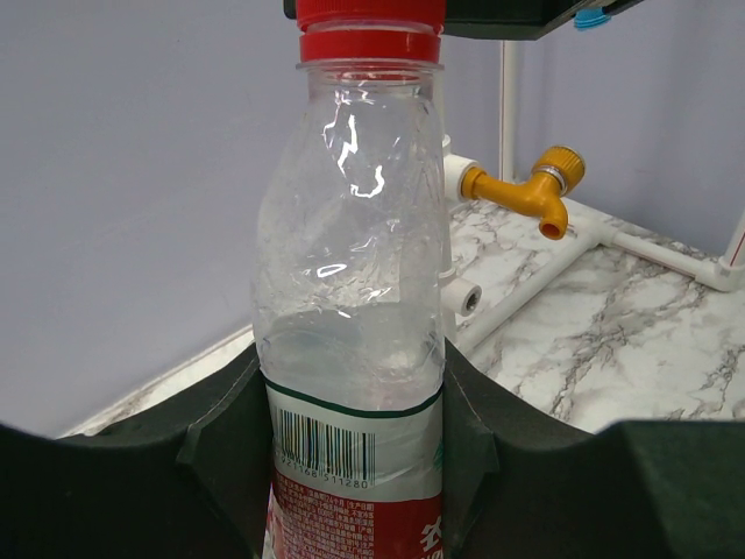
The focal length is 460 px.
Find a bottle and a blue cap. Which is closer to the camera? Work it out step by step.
Bottle: at (347, 328), depth: about 9.4 cm
Blue cap: at (588, 18), depth: about 25.9 cm
Compare the depths: 9.4 < 25.9
Closer: bottle
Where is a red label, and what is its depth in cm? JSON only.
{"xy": [317, 524], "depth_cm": 10.2}
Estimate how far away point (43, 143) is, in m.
0.473
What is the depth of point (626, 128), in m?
0.764
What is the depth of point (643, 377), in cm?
56.3
